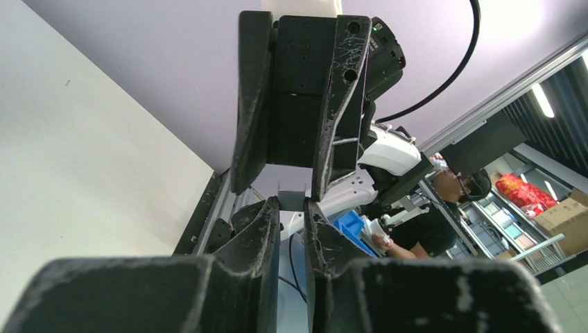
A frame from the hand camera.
point (172, 191) depth (mm): 586
point (341, 173) depth estimate (mm): 198
camera range to point (320, 35) (mm): 195
point (256, 253) depth (mm): 80
